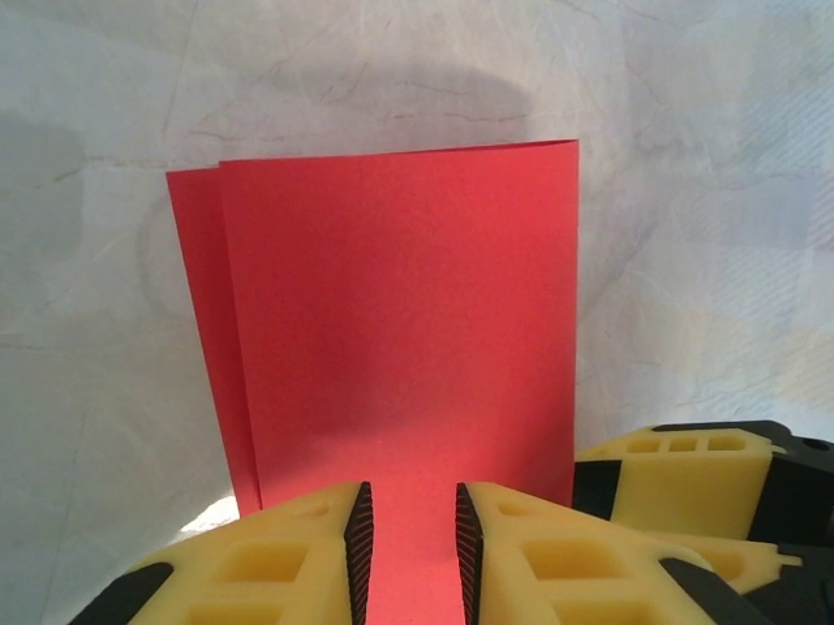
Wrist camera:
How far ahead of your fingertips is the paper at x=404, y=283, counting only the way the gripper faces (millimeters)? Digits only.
25
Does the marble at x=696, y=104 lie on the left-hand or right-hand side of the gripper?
right
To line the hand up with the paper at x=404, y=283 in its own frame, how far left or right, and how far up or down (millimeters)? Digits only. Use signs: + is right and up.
-2, 34
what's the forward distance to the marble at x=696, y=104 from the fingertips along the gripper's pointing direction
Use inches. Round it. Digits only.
5
